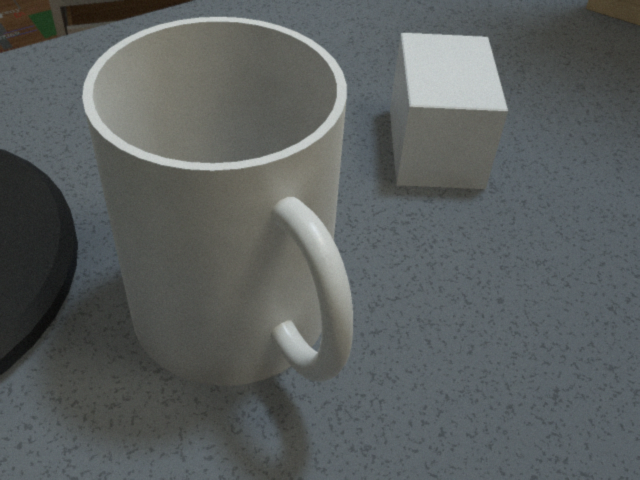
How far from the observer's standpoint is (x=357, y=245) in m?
0.343

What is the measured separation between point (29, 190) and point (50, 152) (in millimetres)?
52

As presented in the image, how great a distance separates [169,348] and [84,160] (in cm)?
14.1

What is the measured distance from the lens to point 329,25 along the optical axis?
476 millimetres

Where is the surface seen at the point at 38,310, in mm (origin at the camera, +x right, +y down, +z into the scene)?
(-111, 28, 290)

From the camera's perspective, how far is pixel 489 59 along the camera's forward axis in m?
0.366

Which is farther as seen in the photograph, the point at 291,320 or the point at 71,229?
the point at 71,229

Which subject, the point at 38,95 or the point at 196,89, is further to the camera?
the point at 38,95

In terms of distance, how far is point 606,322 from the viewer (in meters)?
0.319

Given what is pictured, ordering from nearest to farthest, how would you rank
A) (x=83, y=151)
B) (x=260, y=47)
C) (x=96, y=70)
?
(x=96, y=70)
(x=260, y=47)
(x=83, y=151)

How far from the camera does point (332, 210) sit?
0.258 metres

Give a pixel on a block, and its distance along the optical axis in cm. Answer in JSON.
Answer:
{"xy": [445, 111], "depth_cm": 33.9}

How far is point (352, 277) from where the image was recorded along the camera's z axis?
32.9 centimetres

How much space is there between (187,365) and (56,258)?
0.075 metres

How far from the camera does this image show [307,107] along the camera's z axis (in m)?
0.272

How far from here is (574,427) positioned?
282 millimetres

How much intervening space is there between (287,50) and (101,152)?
0.079 meters

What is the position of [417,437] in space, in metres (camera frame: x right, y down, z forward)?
(0.037, 0.074, 0.276)
